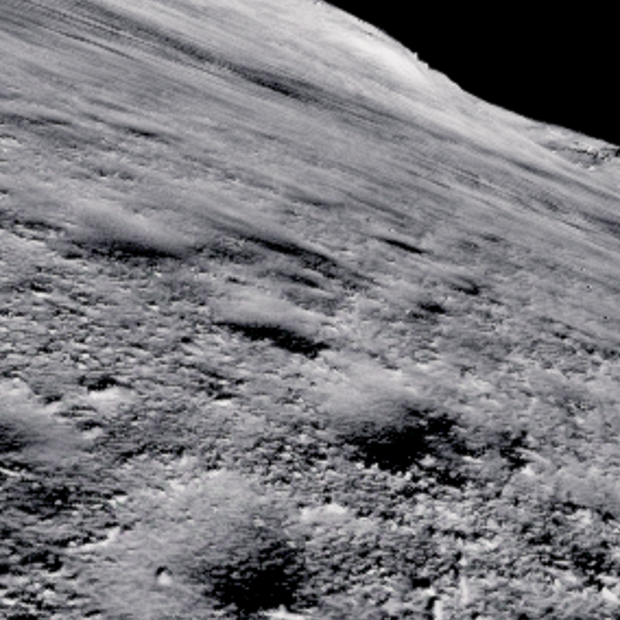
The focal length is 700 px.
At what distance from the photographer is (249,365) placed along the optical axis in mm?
3684

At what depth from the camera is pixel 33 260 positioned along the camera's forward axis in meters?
3.76

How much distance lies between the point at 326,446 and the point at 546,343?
3.95 m

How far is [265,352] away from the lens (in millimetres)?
3909

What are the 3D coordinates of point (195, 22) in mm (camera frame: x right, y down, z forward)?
(-7073, -17695, 41794)

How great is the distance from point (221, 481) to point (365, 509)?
634mm

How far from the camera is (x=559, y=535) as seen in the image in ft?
11.2

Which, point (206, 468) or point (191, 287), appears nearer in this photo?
point (206, 468)

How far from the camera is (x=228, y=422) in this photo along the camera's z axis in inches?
122

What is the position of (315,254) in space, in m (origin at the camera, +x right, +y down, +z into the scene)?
(0.04, -0.51, 6.20)

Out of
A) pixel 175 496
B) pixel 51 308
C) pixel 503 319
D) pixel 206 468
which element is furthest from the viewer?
pixel 503 319

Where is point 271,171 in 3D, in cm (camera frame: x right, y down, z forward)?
(-51, -183, 903)

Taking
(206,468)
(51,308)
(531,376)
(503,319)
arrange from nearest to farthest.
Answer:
1. (206,468)
2. (51,308)
3. (531,376)
4. (503,319)

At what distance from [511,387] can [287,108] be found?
48.1ft

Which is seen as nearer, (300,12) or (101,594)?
(101,594)

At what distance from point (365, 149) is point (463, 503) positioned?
13927 millimetres

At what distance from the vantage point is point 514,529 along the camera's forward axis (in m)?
3.28

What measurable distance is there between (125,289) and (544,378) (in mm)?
3376

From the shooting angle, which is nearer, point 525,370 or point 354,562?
point 354,562

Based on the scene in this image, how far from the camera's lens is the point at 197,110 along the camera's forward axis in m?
11.4

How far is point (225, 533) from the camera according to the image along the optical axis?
96.0 inches

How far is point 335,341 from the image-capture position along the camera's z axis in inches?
176

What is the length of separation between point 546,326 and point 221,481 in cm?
532
